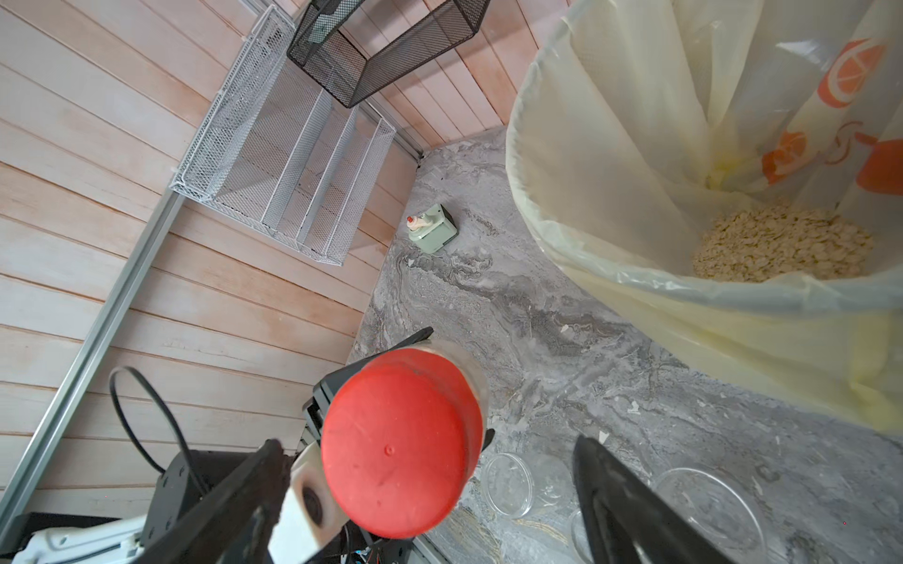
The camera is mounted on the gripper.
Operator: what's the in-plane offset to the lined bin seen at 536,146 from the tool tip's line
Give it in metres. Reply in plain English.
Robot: Aligning the claw with the lined bin seen at 536,146 in the tool frame takes 0.075 metres to the right and 0.065 metres up.
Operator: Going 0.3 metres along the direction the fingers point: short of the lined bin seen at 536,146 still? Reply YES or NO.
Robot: NO.
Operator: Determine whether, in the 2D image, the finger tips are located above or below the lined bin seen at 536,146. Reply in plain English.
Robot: The finger tips appear below the lined bin seen at 536,146 in the 2D image.
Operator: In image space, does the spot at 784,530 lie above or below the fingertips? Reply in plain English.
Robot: In the shot, the spot at 784,530 is below the fingertips.
